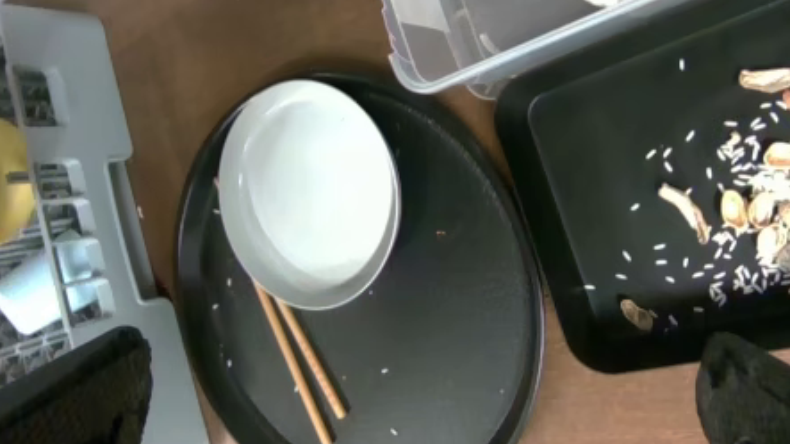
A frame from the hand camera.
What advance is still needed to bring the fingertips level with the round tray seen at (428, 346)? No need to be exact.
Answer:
around 0.27 metres
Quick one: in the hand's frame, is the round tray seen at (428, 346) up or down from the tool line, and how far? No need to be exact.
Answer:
down: 0.25 metres
